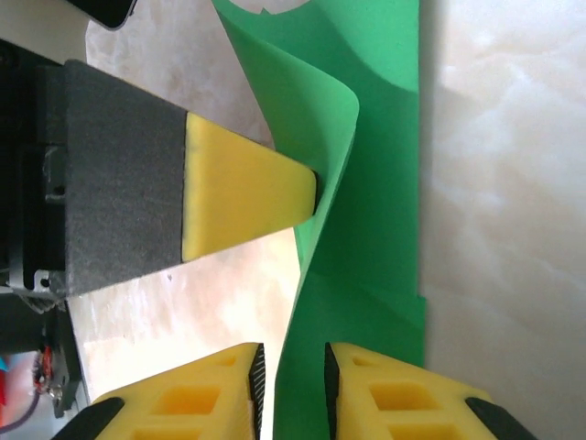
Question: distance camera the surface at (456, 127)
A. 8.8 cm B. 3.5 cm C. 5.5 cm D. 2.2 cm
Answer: A

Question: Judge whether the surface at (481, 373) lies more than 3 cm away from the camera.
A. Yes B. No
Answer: A

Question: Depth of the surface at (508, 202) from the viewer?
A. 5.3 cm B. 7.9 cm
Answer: B

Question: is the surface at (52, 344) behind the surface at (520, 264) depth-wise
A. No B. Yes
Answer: B

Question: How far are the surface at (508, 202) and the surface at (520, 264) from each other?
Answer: 1.4 cm

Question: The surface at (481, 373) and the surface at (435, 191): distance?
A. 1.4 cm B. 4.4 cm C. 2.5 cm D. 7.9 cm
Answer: B

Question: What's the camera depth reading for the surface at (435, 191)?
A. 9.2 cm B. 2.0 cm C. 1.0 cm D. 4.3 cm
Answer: A

